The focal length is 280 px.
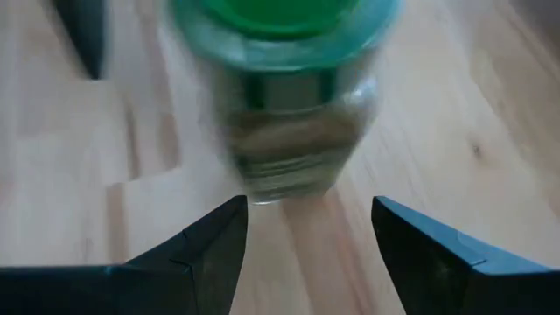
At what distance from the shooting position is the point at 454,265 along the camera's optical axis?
0.062 m

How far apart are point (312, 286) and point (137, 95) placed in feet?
0.476

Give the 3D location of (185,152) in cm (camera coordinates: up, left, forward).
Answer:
(0.3, 5.5, 15.6)

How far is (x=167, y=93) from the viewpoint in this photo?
168mm

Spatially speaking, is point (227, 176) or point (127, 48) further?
point (127, 48)

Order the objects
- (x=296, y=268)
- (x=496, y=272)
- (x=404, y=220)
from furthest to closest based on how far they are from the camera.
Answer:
(x=296, y=268), (x=404, y=220), (x=496, y=272)

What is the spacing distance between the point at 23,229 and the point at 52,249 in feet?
0.067

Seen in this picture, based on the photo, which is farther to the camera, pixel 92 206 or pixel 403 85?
pixel 403 85

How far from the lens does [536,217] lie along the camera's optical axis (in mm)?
143

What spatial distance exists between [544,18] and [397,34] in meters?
0.099

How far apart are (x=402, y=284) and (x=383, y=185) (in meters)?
0.071

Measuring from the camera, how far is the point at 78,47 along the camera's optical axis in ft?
0.362

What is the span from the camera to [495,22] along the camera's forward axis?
185 millimetres

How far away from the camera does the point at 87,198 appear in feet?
0.484

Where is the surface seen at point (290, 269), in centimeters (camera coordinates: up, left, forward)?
(-5.3, -0.3, 13.6)

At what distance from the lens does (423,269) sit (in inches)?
2.89

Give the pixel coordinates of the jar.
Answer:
[289,97]

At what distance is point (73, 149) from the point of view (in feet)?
0.514
